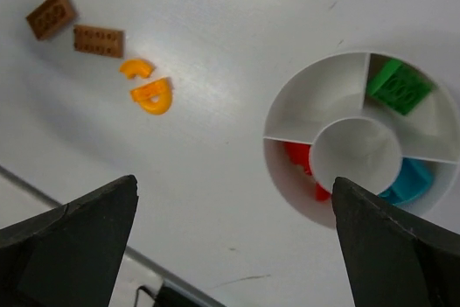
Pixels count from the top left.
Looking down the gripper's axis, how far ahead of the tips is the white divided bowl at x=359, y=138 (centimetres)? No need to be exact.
Around 13 cm
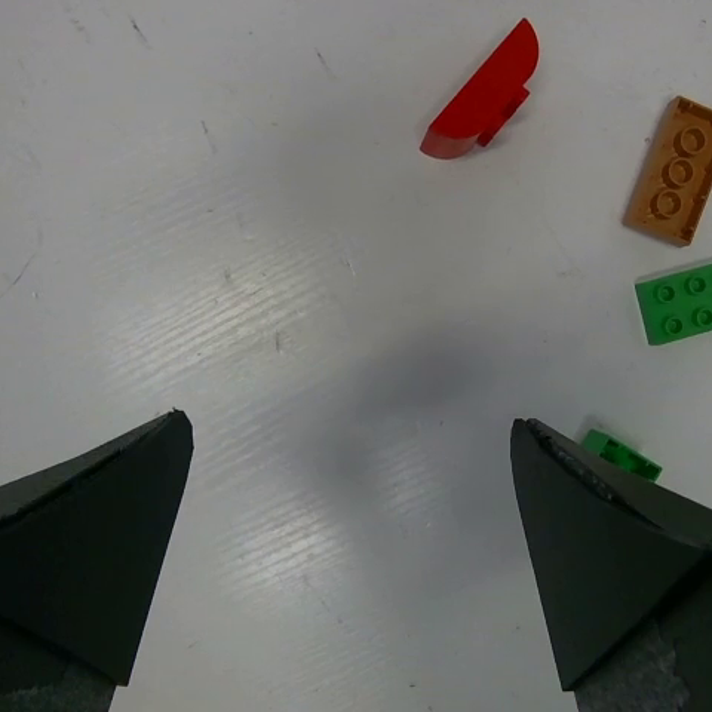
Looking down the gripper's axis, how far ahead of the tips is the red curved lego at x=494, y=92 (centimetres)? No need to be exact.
Around 16 cm
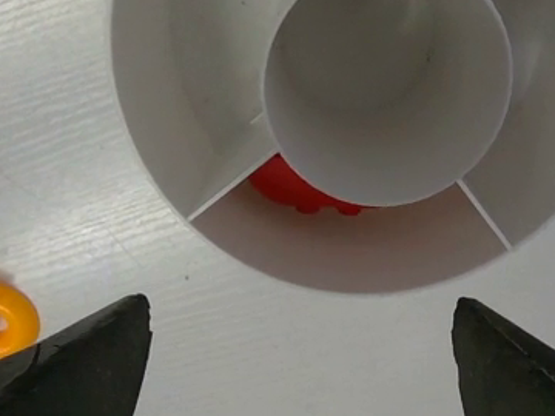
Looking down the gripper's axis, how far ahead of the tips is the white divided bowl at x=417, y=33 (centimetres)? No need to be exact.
Around 13 cm
